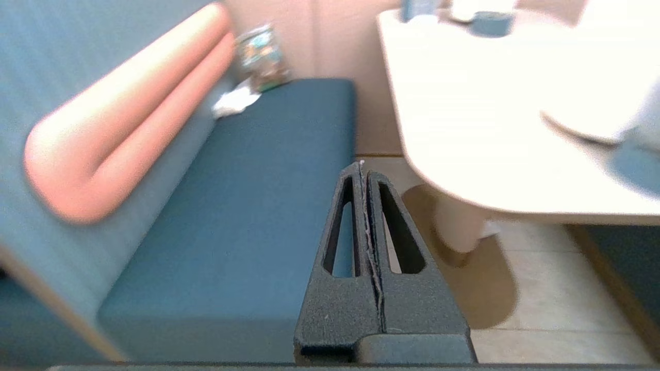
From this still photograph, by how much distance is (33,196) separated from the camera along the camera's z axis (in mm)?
509

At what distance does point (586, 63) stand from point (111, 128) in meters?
1.081

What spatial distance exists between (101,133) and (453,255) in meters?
1.108

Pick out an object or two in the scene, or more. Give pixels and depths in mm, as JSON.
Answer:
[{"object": "dark blue bench seat", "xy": [248, 206], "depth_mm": 839}]

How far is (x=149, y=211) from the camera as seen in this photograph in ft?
2.637

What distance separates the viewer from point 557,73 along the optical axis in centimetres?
77.3

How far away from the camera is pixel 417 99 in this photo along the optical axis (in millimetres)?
684

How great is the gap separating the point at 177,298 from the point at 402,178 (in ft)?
4.029

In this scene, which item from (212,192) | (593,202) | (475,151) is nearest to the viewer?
(593,202)

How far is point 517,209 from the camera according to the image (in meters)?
0.444

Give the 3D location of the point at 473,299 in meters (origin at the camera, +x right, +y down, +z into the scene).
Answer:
(0.489, 0.359, 1.116)

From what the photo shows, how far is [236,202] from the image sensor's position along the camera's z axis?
0.855 meters

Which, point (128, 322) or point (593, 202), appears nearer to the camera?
point (593, 202)

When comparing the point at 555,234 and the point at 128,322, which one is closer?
the point at 128,322

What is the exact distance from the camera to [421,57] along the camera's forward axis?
2.828 feet

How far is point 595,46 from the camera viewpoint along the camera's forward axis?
89.9 centimetres

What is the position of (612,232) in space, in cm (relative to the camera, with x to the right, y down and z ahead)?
(97.7, 13.8, 112.8)

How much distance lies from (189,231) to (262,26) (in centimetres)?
97.4
